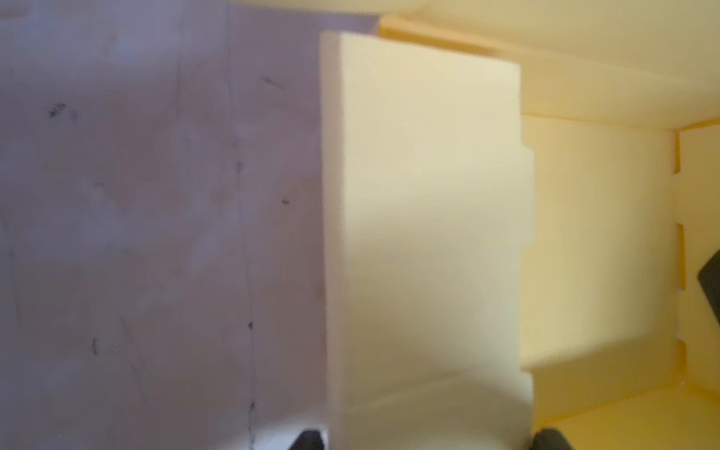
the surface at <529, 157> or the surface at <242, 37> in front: The surface at <529, 157>.
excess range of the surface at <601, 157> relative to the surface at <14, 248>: 26mm.
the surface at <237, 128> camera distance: 133mm.
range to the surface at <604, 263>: 147mm.
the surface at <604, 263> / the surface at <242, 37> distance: 142mm.
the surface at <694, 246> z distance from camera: 151mm.
